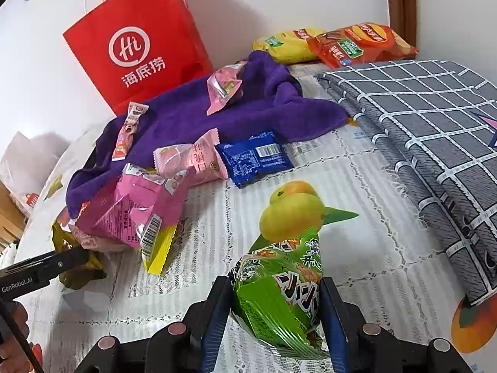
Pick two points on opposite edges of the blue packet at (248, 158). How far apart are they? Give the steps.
Physical size ≈ 5.9 cm
Endpoints: (226, 167), (283, 145)
Size in pixels = √((283 − 226)² + (167 − 145)²) = 61 px
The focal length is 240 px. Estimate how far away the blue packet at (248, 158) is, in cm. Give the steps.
Depth = focal length × physical size ÷ size in pixels = 240 × 5.9 ÷ 61 = 23.2 cm
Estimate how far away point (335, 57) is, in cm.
31.1
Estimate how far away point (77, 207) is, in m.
0.263
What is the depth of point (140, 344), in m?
0.070
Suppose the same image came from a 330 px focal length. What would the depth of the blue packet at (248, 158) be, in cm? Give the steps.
Depth = focal length × physical size ÷ size in pixels = 330 × 5.9 ÷ 61 = 31.9 cm
